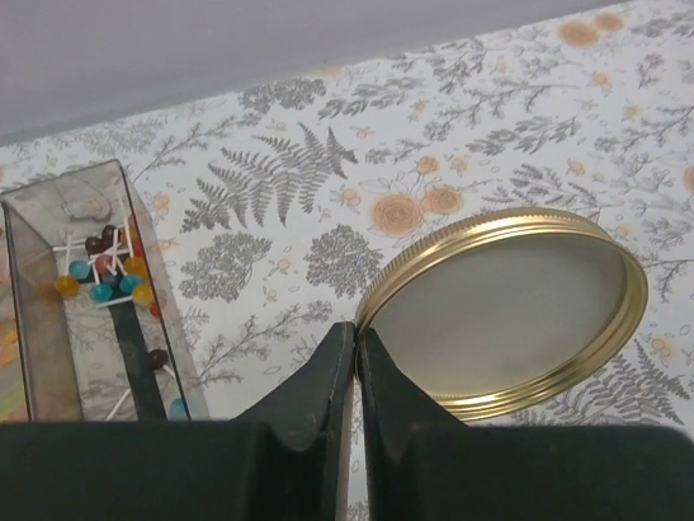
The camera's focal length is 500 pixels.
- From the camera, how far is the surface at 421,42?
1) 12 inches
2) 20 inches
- 2
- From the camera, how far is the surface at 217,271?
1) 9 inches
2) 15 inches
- 2
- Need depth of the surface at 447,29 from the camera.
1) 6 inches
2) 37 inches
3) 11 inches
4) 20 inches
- 4
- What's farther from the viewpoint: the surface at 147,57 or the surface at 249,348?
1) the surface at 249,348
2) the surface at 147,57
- 2
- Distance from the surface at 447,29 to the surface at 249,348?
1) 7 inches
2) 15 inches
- 2
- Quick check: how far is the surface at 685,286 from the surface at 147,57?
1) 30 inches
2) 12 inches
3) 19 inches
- 3
